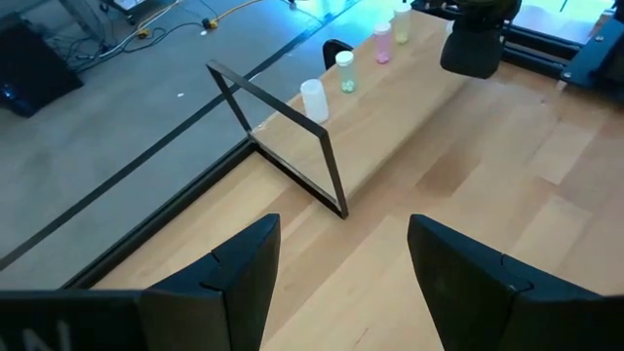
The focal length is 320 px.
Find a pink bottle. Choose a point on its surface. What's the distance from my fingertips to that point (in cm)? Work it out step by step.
Where the fingertips would meet: at (344, 233), depth ≈ 11.0 cm
Pink bottle: at (382, 28), depth ≈ 50.0 cm
Forward = object depth - fingertip depth = 50.0 - 11.0 = 39.0 cm
Right of the fingertips ≈ 9.8 cm
Down from the fingertips ≈ -25.7 cm
Total distance = sqrt(forward^2 + right^2 + down^2) = sqrt(39.0^2 + 9.8^2 + (-25.7)^2) = 47.7 cm
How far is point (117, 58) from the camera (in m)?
2.494
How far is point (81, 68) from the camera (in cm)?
246.1
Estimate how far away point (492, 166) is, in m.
0.440
